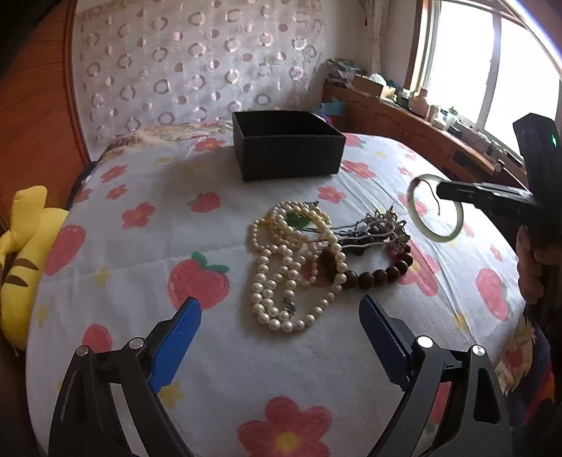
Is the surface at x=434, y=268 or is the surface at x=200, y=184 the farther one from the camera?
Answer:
The surface at x=200, y=184 lies farther out.
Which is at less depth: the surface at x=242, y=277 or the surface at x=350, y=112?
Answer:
That's the surface at x=242, y=277.
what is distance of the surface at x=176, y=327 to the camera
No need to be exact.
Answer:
It's 0.08 m away.
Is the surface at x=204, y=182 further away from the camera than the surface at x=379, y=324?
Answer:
yep
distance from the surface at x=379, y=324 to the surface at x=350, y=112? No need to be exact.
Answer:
My estimate is 2.05 m.
